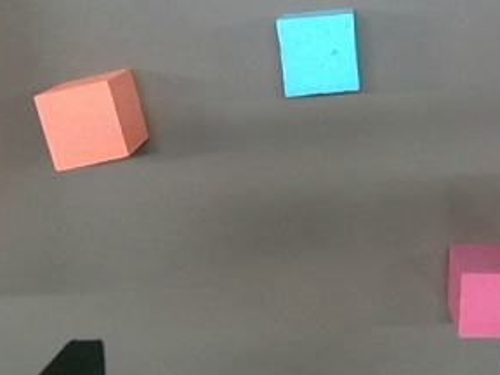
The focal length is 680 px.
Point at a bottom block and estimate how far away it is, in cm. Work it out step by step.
Location: (488, 275)
Opposite edges: (489, 245), (489, 337)
Size in the image = 337 − 245 = 92 px
True size ≈ 7.7 cm
Distance = focal length × true size ÷ size in the image = 680 × 7.7 ÷ 92 = 56.9 cm
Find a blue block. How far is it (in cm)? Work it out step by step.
Location: (318, 49)
Opposite edges: (315, 13), (322, 95)
Size in the image = √((322 − 315)² + (95 − 13)²) = 82 px
True size ≈ 6.2 cm
Distance = focal length × true size ÷ size in the image = 680 × 6.2 ÷ 82 = 51.4 cm
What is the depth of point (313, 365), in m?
0.630
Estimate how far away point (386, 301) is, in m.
0.618
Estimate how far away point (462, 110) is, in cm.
58.2
